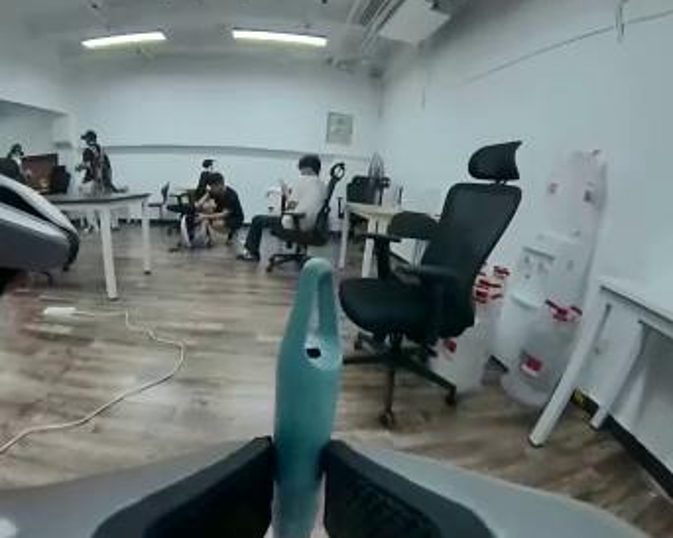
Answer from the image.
Taking depth into account, pixel (241,176) and pixel (380,166) are 2.45 metres apart.
Pixel (380,166) has a depth from the camera of 4.16 metres.
Depth-wise, of pixel (311,148) and pixel (453,259), the nearer is pixel (453,259).
In camera coordinates, pixel (241,176) has a depth of 5.02 metres.
